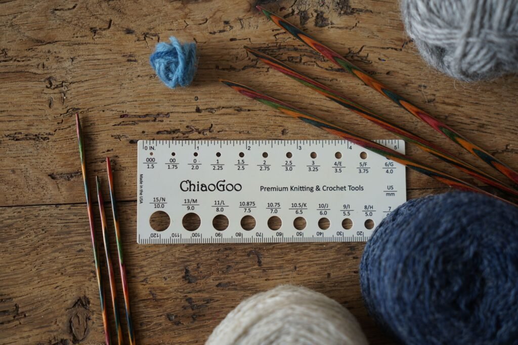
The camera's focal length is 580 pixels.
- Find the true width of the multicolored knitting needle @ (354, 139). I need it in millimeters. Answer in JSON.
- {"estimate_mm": 4}
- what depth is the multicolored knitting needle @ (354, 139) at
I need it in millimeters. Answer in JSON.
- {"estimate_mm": 288}
